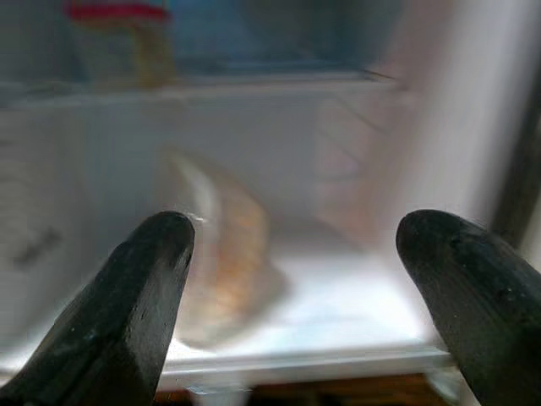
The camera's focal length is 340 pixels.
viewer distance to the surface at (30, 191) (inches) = 13.1
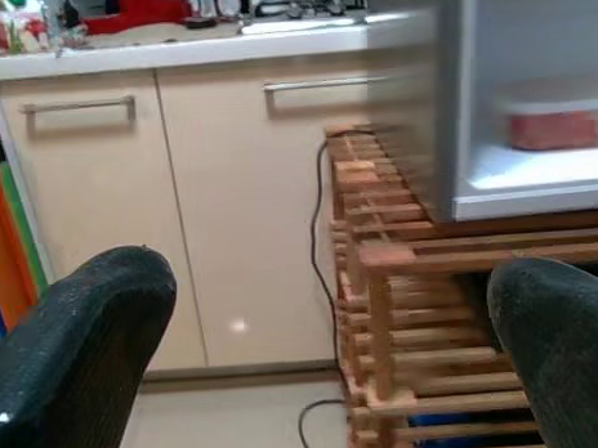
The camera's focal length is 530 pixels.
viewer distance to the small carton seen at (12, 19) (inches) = 34.4
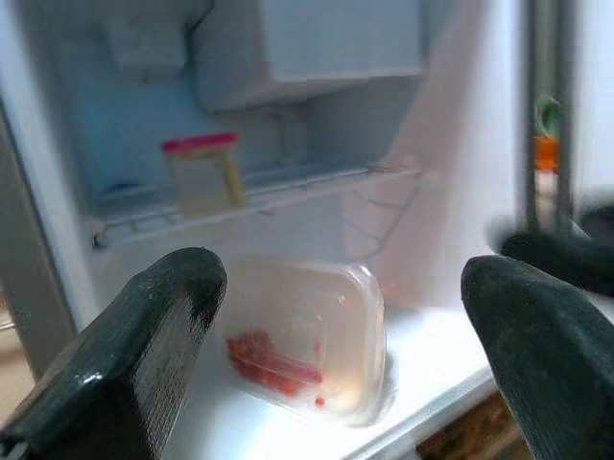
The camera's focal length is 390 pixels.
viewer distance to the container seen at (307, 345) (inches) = 14.0
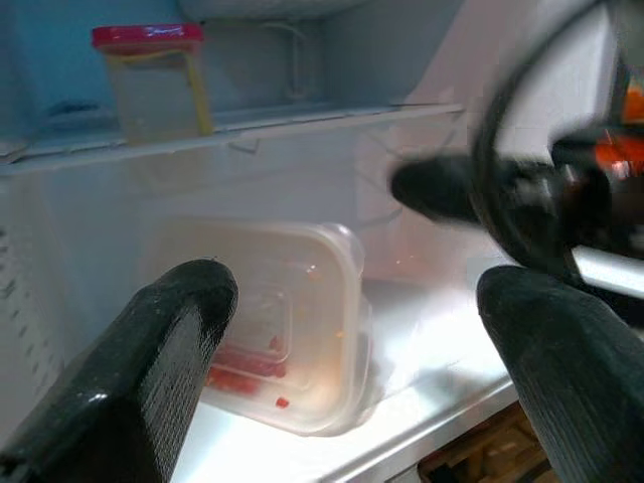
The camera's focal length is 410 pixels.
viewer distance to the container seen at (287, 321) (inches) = 11.0
